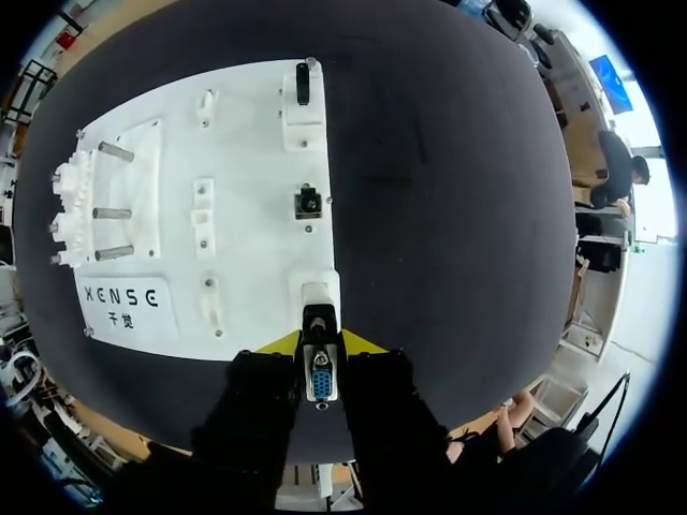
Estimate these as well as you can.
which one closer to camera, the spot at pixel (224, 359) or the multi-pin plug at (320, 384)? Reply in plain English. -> the multi-pin plug at (320, 384)
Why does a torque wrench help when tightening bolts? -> It lets you tighten a bolt to a set torque, so it is neither too loose nor overtightened.
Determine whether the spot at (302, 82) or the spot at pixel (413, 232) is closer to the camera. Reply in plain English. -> It's the spot at (302, 82).
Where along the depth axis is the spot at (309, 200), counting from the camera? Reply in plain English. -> About 14.0cm.
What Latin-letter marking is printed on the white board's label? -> The label is marked with the word XENSE.
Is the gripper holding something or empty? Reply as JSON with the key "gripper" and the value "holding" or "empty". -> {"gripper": "holding"}
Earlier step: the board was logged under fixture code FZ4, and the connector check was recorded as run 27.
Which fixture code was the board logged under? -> FZ4
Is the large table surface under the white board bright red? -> No, it's dark grey.
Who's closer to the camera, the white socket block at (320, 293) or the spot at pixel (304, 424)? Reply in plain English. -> The white socket block at (320, 293) is in front.
